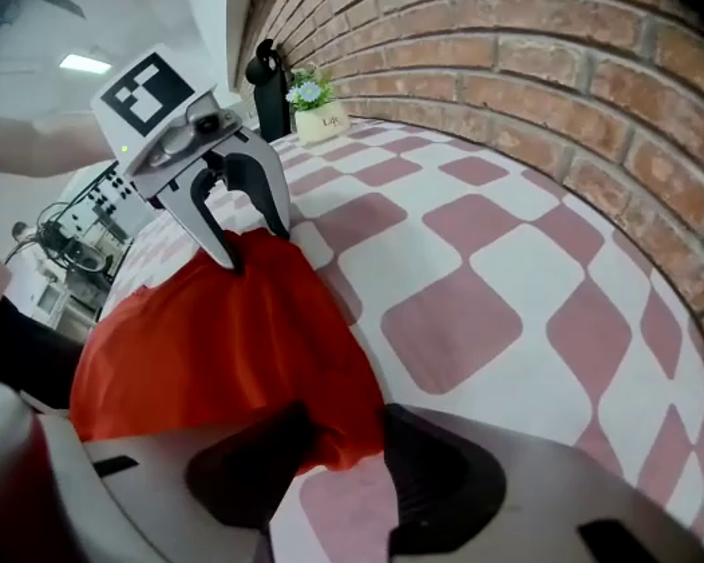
Of the spot at (499,435) and the spot at (408,276), the one nearer the lens is the spot at (499,435).
From the viewpoint of this photo, the spot at (229,364) is 10.9 centimetres away.
Straight-line distance, the spot at (184,262) to the spot at (408,276): 30.6 centimetres.
